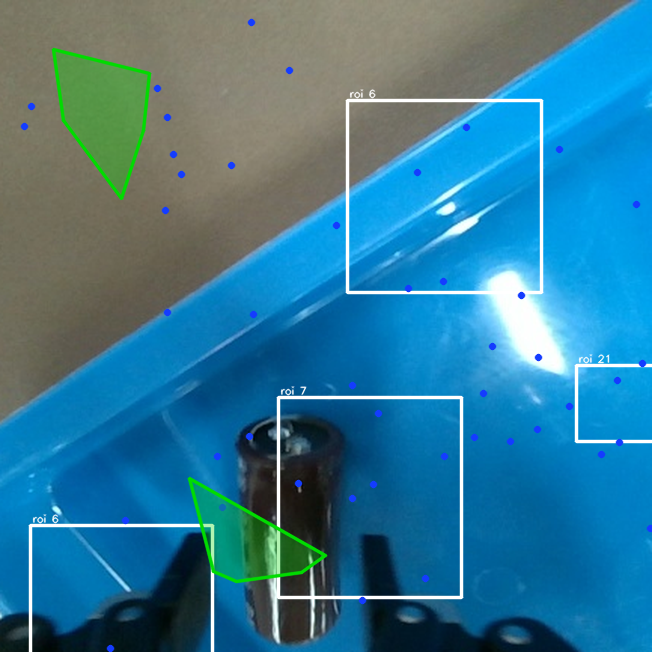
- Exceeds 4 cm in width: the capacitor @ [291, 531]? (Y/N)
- N
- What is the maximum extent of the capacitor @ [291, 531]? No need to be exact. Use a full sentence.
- End to end, the capacitor @ [291, 531] spans about 6 cm.
